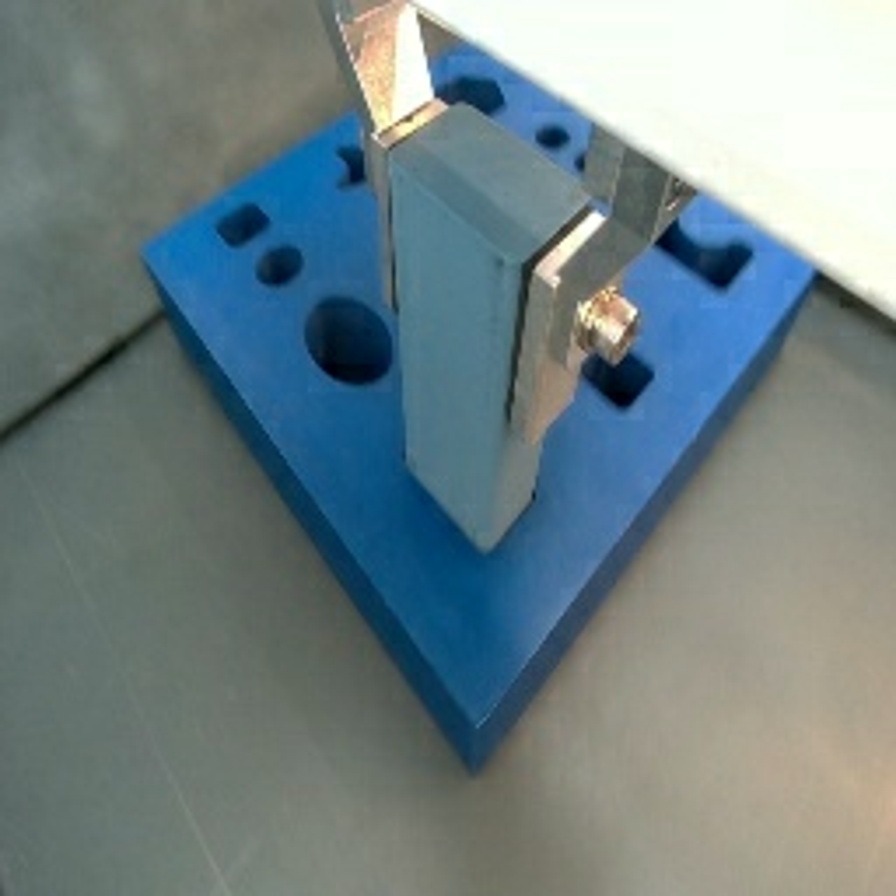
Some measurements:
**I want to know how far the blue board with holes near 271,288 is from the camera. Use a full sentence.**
Measured from the camera, the blue board with holes near 271,288 is 243 mm away.

